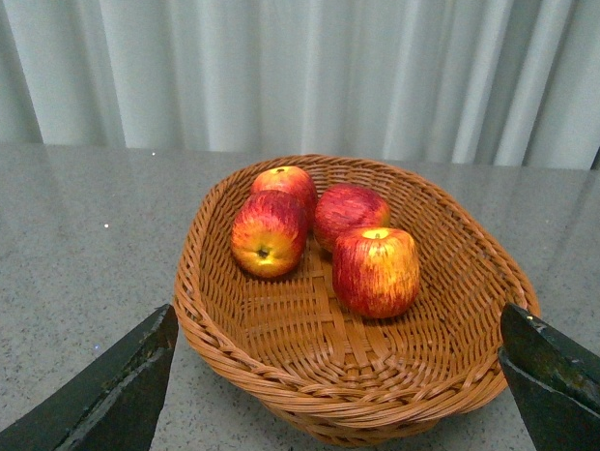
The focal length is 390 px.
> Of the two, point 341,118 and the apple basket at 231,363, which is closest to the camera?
the apple basket at 231,363
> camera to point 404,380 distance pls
about 24.8 cm
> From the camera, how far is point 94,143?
about 70.8 cm
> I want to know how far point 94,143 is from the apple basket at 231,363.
about 66.4 cm
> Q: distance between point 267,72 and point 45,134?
about 40.6 cm
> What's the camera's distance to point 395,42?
about 58.9 cm
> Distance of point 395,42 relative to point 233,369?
about 56.4 cm
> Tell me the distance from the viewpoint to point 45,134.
about 67.2 cm
